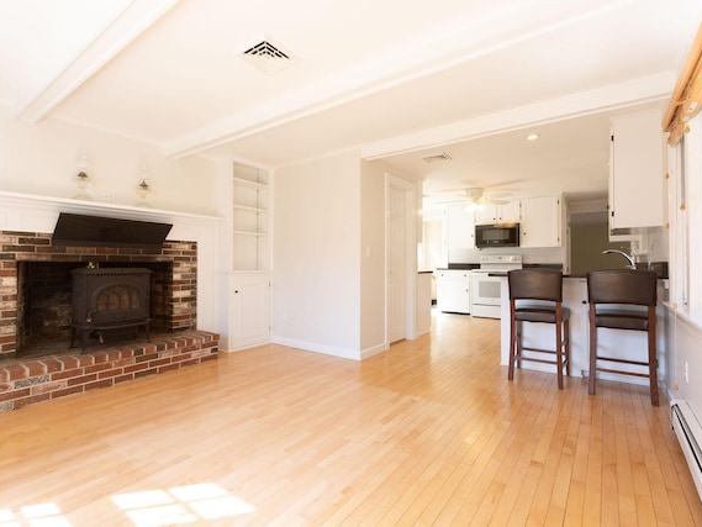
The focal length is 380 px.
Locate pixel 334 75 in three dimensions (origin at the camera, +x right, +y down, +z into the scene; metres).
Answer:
(-0.11, -1.31, 2.64)

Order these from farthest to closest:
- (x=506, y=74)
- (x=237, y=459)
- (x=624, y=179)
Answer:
(x=624, y=179), (x=506, y=74), (x=237, y=459)

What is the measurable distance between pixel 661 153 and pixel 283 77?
2.89 meters

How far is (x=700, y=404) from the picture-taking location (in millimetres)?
2014

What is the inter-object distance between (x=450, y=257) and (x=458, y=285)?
79 centimetres

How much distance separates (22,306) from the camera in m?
3.28

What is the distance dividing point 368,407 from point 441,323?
13.3ft

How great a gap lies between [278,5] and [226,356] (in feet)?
11.2

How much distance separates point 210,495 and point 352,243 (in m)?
2.85

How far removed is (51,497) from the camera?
5.40 feet

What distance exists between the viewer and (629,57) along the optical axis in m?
2.36

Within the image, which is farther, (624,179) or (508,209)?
(508,209)

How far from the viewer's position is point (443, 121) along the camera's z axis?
3.38 meters

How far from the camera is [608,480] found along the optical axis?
1837 mm

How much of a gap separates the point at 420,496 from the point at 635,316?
2.34 m

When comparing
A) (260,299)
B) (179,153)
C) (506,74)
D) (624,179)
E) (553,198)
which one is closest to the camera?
(506,74)

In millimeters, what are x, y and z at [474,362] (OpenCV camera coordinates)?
(1295, 1039, 4018)

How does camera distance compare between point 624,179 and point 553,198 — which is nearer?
point 624,179

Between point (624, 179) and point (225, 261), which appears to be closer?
point (624, 179)

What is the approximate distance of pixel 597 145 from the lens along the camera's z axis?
3862 mm

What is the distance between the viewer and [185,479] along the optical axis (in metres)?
1.81

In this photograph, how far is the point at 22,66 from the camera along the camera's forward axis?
2507 mm

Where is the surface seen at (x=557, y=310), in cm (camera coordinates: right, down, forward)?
(173, 39, 323)
